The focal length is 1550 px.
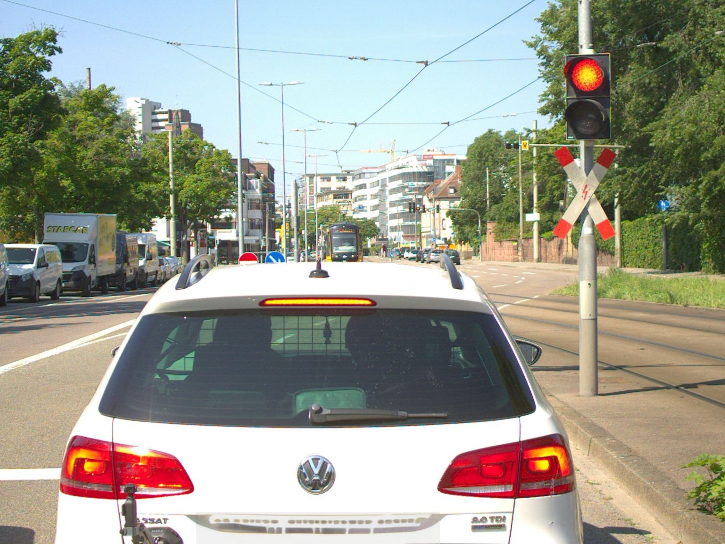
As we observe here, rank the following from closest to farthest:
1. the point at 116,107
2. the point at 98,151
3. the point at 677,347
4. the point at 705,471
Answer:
the point at 705,471
the point at 677,347
the point at 98,151
the point at 116,107

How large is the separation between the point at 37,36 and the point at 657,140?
79.8 ft

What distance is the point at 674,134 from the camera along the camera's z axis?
52798 mm

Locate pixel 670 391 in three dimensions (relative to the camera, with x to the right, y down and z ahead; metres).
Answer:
(2.87, 1.11, 14.50)

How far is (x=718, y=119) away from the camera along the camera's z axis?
5258 centimetres

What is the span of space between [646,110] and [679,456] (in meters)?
50.4

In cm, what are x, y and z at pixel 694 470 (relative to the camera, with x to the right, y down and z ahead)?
(203, 121, 951)

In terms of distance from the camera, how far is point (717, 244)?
60.1 meters

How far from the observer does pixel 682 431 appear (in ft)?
37.2

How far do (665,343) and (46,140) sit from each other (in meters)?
38.5

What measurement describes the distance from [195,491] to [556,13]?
5634 cm

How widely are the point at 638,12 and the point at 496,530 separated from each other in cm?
5297

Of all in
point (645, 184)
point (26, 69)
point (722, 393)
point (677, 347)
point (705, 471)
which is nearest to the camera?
point (705, 471)

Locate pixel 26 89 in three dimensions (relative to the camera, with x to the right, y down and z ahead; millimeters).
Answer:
(-12023, -6468, 55473)

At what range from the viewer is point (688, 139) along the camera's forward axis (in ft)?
173

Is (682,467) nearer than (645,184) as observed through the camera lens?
Yes

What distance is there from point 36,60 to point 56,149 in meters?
3.20

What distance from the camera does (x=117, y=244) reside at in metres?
60.4

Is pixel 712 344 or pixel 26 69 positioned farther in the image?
pixel 26 69

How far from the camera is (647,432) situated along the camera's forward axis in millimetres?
11186

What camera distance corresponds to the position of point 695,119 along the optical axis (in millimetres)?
52227

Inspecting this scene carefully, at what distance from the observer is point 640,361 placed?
59.7ft

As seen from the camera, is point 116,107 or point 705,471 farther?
point 116,107
